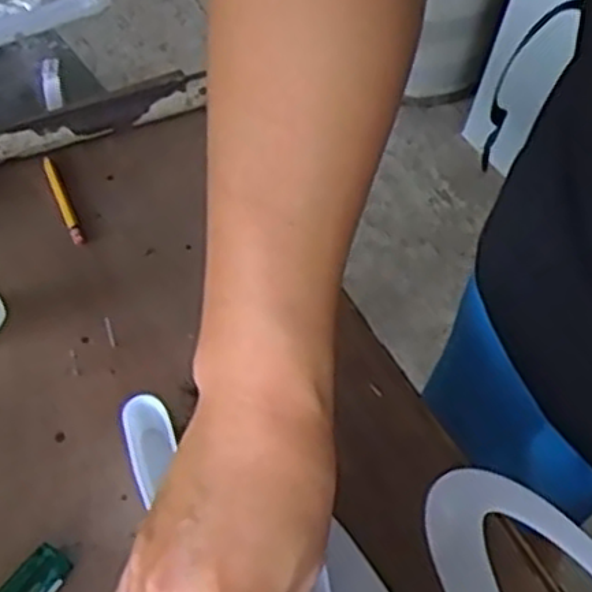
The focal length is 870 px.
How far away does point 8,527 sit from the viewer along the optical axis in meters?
0.49

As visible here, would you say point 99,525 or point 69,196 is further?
point 69,196

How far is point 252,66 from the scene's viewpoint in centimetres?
34.9

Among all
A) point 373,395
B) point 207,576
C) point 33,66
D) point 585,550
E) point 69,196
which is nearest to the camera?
point 207,576

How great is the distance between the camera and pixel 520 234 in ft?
1.88

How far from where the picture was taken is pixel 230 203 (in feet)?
1.19

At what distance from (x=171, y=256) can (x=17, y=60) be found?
286 millimetres

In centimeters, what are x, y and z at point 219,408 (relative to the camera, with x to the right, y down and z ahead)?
(-3.2, 4.6, 36.0)

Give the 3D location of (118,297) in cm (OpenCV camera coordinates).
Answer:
(-12.2, 0.1, 59.6)

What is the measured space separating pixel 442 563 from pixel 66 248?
342mm

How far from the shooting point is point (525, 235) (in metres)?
0.56

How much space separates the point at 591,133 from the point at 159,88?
38.5 centimetres

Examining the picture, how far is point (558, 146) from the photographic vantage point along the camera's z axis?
51.0 cm

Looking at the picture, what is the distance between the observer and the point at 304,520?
348 mm

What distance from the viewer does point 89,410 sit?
541 mm

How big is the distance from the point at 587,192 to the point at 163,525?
272 mm

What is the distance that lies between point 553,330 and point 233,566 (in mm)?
262

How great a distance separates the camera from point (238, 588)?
13.07 inches

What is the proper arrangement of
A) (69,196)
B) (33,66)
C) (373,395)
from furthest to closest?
(33,66)
(69,196)
(373,395)

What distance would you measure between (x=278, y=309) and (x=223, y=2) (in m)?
0.13

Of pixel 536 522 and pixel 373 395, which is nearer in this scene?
pixel 536 522

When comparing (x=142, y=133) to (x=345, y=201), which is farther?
(x=142, y=133)

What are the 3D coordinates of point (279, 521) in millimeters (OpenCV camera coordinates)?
(-6, 88, 343)
